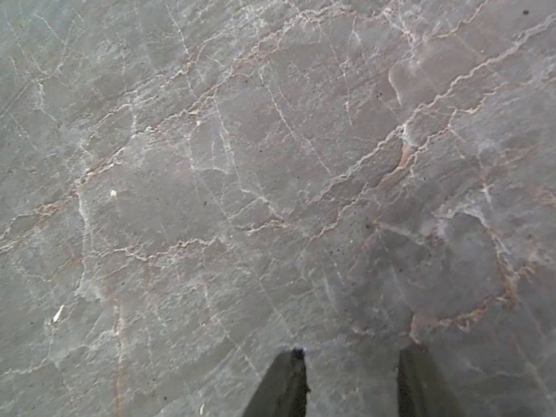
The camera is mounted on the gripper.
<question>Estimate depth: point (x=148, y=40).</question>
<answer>~0.182 m</answer>
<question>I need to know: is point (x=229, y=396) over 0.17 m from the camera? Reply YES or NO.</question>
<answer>NO</answer>
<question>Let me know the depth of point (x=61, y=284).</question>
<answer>~0.179 m</answer>
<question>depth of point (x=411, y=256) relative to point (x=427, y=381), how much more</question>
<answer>~0.034 m</answer>
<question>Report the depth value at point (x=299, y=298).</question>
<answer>~0.132 m</answer>
